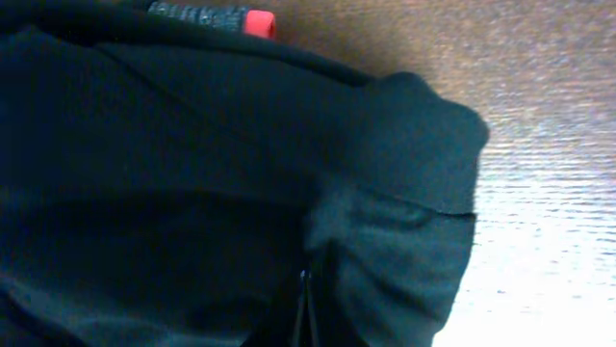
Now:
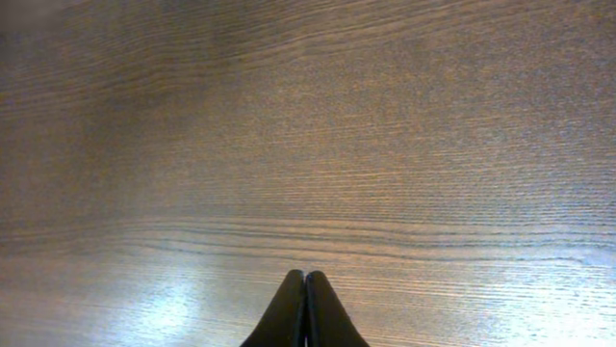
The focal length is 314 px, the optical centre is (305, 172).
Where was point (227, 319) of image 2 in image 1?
out of view
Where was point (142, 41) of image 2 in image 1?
out of view
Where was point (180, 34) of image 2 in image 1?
out of view
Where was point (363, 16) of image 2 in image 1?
out of view
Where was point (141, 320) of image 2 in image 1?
out of view
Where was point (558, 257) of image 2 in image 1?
out of view
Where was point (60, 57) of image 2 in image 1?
out of view
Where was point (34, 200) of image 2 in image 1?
out of view
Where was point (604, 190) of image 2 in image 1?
out of view
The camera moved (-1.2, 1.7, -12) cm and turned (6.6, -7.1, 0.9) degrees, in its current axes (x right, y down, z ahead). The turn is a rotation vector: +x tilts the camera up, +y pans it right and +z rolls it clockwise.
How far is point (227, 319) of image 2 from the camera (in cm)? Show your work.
Same point in image 1: out of view, so can't triangulate
Depth: about 30.6 cm
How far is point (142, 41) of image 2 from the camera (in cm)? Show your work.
Same point in image 1: out of view, so can't triangulate
Depth: about 31.1 cm
